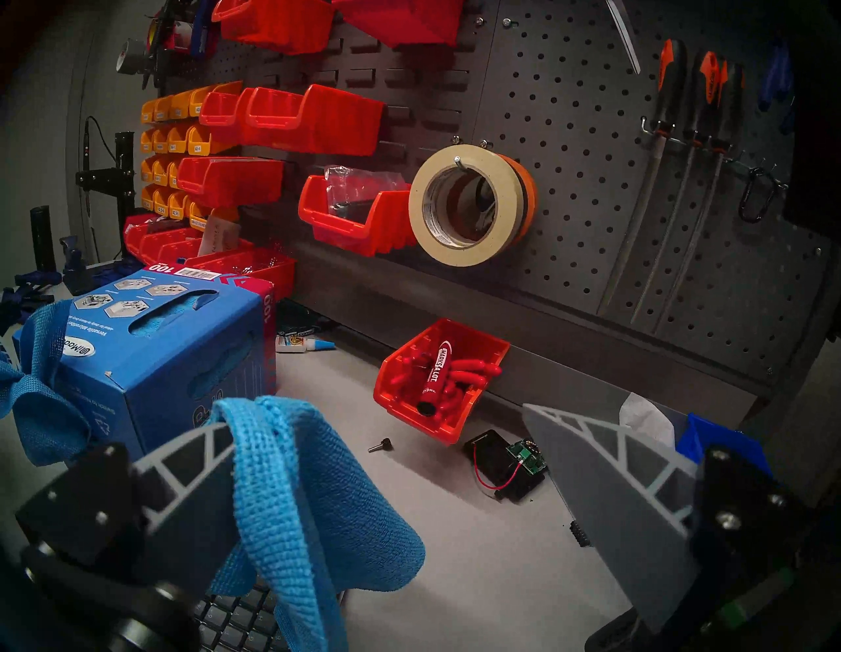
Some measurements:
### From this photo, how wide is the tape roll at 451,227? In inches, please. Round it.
~5 inches.

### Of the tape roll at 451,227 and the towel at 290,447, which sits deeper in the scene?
The tape roll.

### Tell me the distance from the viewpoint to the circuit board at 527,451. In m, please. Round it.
~0.38 metres.

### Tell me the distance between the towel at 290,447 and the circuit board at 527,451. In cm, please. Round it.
~37 centimetres.

